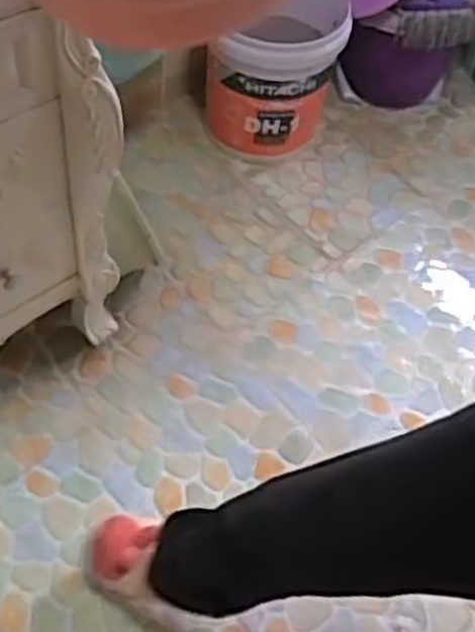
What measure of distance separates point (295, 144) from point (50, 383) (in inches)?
31.75

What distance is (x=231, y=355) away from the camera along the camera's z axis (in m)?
1.521

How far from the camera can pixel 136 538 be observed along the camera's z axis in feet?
3.866

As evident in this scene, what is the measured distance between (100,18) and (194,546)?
2.003 feet

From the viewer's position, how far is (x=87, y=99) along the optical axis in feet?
3.135

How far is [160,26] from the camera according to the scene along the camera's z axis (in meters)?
0.554

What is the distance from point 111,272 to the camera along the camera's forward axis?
130.8 cm

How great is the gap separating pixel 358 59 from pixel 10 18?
1211 mm

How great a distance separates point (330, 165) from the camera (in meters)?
1.826

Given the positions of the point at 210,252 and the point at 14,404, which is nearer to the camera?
the point at 14,404

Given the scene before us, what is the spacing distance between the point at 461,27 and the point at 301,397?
0.923 meters

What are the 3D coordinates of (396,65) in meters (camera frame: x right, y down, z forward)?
(0.398, -0.627, 1.894)

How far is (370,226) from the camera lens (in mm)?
1748

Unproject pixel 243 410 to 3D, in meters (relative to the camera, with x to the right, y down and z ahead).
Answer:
(0.006, 0.163, 1.460)

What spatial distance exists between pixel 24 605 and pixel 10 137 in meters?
0.725

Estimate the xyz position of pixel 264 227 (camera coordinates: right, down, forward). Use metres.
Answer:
(0.058, -0.199, 1.715)

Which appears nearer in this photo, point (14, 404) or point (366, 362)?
point (14, 404)

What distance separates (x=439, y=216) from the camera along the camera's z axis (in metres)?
1.797

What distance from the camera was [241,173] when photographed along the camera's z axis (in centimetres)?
179.2

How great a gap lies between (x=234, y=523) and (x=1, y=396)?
0.669 metres
